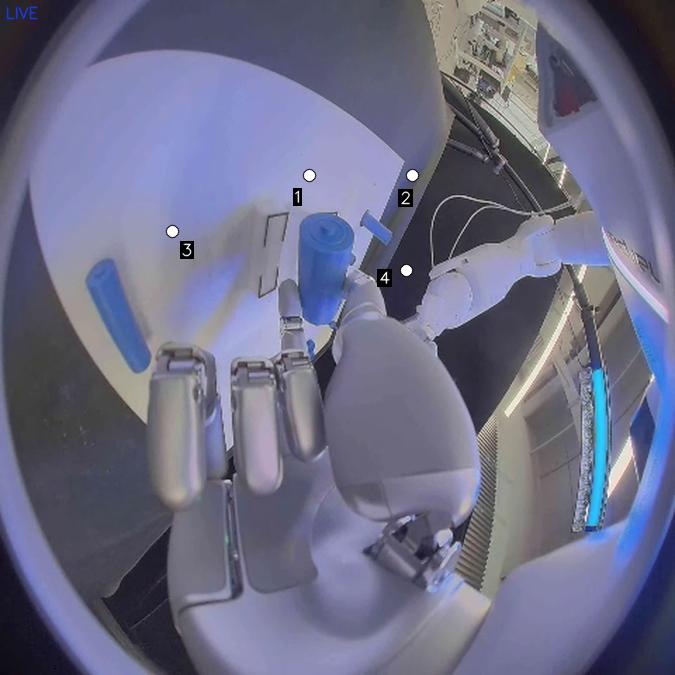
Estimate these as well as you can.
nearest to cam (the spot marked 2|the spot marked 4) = spot marked 2
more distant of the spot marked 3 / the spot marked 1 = spot marked 1
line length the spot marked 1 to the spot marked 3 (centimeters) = 10.0
